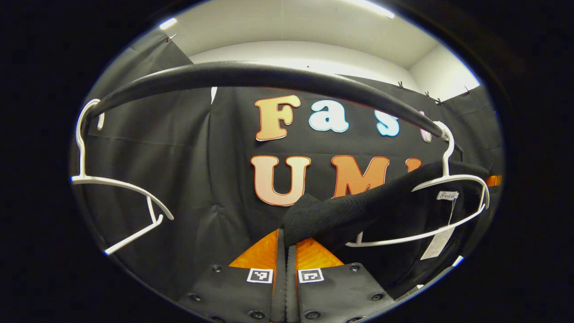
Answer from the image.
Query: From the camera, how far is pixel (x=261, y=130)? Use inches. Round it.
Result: 34
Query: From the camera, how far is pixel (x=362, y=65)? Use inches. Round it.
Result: 33
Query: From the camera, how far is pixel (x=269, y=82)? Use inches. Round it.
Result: 3
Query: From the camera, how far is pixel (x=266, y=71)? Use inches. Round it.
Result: 3
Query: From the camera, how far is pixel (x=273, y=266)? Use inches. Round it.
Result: 3
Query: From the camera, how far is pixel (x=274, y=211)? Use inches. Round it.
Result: 32
